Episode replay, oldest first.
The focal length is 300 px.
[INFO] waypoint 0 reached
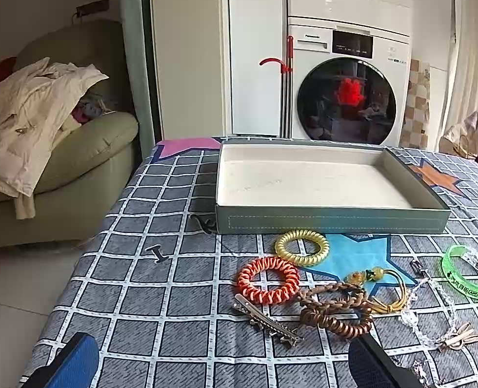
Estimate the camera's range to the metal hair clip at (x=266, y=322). Around 8.4 inches.
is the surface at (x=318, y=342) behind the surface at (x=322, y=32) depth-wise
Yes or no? No.
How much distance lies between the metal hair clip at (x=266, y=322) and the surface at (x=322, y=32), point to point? Around 53.5 inches.
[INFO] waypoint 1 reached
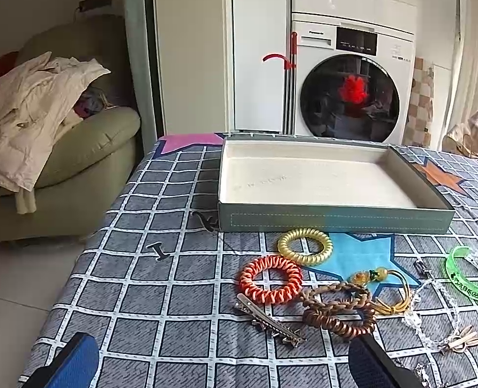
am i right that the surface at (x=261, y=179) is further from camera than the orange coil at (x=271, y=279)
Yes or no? Yes.
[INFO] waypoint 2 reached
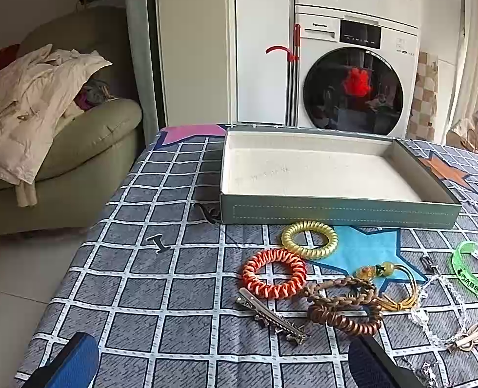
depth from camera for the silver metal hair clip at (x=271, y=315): Around 8.1 inches.
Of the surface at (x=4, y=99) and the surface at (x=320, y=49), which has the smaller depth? The surface at (x=4, y=99).
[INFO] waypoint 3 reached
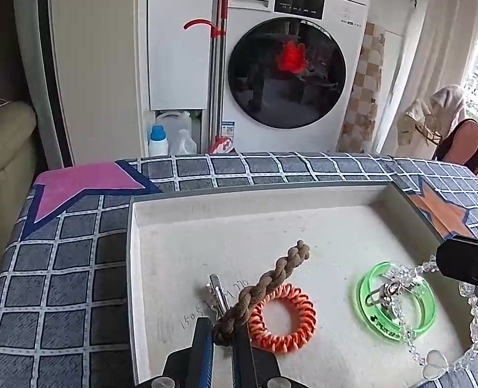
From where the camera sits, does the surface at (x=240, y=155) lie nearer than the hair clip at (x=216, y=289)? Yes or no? No.
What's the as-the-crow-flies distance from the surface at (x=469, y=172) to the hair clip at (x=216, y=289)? Around 23.5 inches.
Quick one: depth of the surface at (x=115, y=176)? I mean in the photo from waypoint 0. Around 39.8 inches.
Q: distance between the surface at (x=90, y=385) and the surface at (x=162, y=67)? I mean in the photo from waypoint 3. Around 46.3 inches.
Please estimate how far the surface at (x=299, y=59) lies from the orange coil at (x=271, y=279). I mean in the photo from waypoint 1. Around 49.5 inches.
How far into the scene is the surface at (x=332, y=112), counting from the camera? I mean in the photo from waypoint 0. Around 53.9 inches.
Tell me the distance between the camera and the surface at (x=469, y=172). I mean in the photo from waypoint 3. Around 19.7 inches.
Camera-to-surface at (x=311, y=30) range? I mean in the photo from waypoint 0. Around 47.7 inches.
